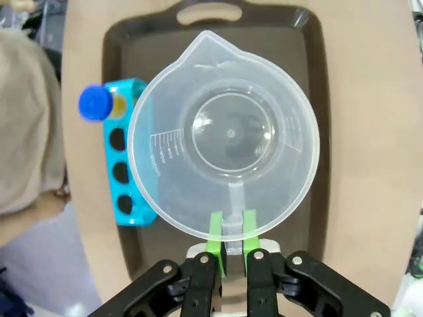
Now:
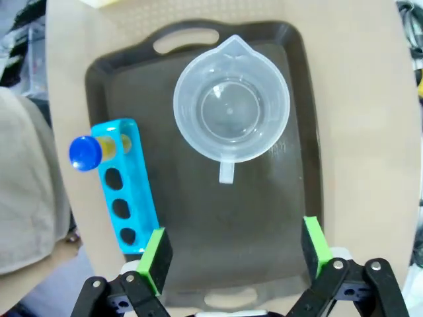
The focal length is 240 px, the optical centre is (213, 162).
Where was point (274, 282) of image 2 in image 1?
hidden
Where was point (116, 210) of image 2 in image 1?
[116, 173]
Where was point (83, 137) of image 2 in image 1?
[96, 87]
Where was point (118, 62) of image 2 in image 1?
[139, 27]
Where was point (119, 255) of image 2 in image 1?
[111, 227]
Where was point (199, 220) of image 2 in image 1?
hidden
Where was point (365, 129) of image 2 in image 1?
[376, 124]
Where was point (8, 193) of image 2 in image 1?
[5, 148]
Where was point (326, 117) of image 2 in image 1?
[339, 106]
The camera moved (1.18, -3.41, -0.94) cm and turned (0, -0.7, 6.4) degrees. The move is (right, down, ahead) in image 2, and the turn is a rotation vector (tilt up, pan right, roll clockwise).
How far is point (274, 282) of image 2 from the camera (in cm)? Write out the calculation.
Same point in image 1: hidden, so can't triangulate
Estimated depth ≈ 34.3 cm
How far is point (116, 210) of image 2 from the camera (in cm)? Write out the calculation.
Same point in image 1: (116, 173)
Lens distortion: too large to triangulate
Estimated depth ≈ 27.6 cm
